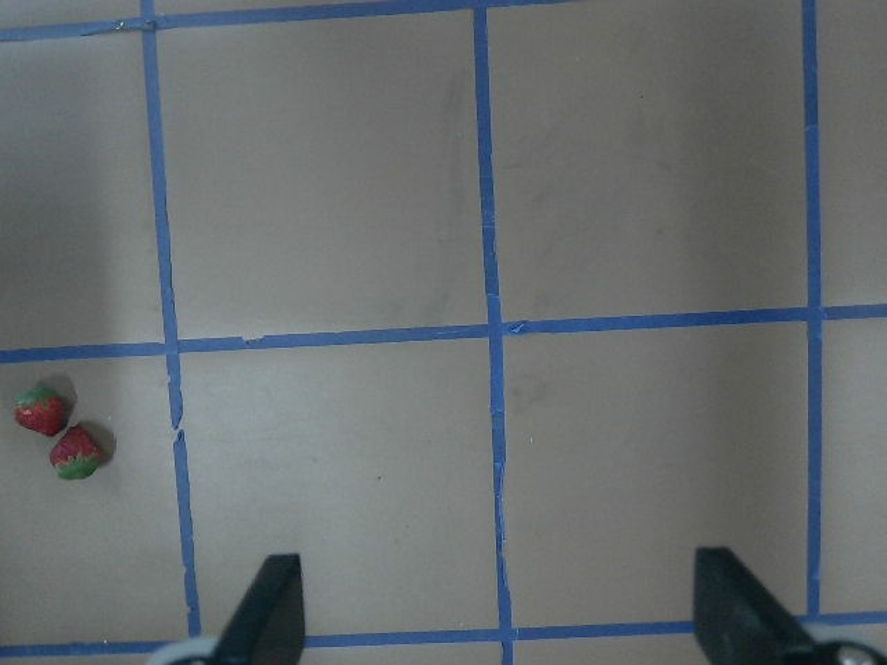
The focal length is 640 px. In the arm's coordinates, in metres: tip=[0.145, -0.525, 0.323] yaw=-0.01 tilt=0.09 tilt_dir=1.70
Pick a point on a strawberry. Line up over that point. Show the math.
Strawberry: at (42, 409)
Going straight down, the gripper lands at: (472, 402)
Offset right in the picture ≈ -0.312 m
Offset up in the picture ≈ 0.006 m
Picture right, in the arm's axes = (cos(yaw), sin(yaw)) = (cos(-0.01), sin(-0.01)) = (1.000, -0.010)
Picture up, in the arm's axes = (-sin(yaw), cos(yaw)) = (0.010, 1.000)
Move = offset right · picture right + offset up · picture up = -0.312 · (1.000, -0.010) + 0.006 · (0.010, 1.000) = (-0.312, 0.009) m
Target = tip + move = (0.145, -0.525) + (-0.312, 0.009) = (-0.167, -0.516) m
Distance to move = √((-0.312)² + 0.009²) = 0.312 m
Lined up to begin with (within 0.02 m)? 0.312 ≥ 0.02, so no
